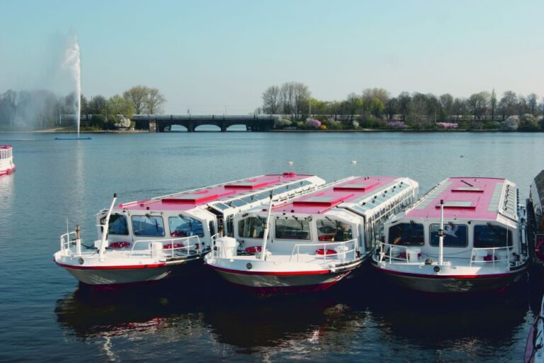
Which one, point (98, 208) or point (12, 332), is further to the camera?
point (98, 208)

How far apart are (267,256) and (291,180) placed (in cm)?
1874

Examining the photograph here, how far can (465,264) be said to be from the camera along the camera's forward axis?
2744cm

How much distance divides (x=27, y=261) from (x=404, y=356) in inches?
925

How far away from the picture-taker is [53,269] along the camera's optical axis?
115ft

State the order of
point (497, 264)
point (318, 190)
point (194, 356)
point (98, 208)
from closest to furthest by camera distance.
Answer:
point (194, 356)
point (497, 264)
point (318, 190)
point (98, 208)

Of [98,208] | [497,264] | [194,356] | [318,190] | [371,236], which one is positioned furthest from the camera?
[98,208]

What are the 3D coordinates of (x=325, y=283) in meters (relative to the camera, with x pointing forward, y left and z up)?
(28.47, -2.45, -4.69)

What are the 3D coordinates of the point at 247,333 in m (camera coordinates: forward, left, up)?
(25.23, 0.99, -6.17)

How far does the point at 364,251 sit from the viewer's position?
1217 inches

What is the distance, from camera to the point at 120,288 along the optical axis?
29.1 meters

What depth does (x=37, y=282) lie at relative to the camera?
32562mm

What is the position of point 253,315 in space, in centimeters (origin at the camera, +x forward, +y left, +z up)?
(2708, 79, -581)

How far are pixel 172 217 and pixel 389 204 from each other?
14063 millimetres

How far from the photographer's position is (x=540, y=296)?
29750mm

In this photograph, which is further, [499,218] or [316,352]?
[499,218]

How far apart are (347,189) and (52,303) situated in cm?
1871

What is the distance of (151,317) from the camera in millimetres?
27078

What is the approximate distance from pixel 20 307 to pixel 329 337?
47.6ft

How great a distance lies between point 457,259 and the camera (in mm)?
28109

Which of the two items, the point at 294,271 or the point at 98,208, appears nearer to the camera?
the point at 294,271

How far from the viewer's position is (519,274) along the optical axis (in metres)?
27.8

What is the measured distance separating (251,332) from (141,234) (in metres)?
9.31
